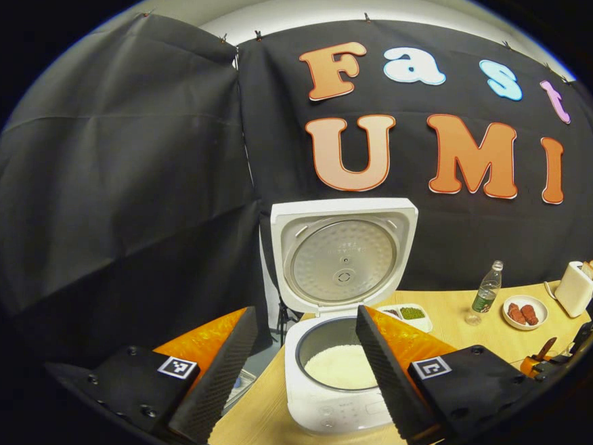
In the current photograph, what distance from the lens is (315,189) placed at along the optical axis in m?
0.884

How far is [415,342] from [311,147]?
0.864m

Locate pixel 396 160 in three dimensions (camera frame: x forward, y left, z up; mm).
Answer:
(665, -345, 247)

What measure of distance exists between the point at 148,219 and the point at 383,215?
57.1cm

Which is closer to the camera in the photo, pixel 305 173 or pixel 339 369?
pixel 339 369

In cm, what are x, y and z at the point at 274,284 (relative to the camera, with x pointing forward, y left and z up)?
(114.3, 12.4, -39.0)

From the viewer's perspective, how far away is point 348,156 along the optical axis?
29.60 inches

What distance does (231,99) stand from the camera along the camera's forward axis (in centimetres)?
82.9

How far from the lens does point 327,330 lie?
38.5 centimetres

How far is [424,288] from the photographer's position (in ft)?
2.373

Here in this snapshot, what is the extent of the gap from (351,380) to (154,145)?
2.730ft

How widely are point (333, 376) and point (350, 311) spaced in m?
0.165

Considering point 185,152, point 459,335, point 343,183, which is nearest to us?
point 459,335

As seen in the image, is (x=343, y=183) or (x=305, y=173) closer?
(x=343, y=183)

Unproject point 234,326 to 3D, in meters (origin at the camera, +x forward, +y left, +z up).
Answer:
(0.116, 0.039, -0.073)

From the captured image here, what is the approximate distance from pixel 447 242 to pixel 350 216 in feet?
1.877

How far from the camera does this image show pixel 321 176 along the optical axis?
0.833 metres

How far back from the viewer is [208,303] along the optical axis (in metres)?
0.700

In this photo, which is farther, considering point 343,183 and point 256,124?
point 256,124

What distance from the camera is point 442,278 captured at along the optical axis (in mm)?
677

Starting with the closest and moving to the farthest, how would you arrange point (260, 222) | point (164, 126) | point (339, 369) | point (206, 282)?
point (339, 369), point (164, 126), point (206, 282), point (260, 222)

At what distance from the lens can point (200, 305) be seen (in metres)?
0.659

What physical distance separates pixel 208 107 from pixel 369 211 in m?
0.789
